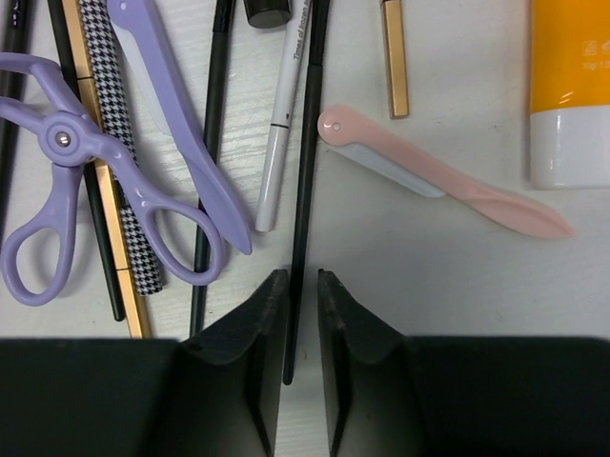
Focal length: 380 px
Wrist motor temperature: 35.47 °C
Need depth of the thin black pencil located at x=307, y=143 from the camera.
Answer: approx. 13.9cm
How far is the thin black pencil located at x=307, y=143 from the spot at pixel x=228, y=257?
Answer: approx. 5.5cm
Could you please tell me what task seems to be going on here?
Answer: The gripper seems to be about to pick up a thin black stick from a white surface.
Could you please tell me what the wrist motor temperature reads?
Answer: The wrist motor temperature reads 35.47 °C.
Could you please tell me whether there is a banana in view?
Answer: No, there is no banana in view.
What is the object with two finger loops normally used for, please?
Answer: Cutting or trimming things
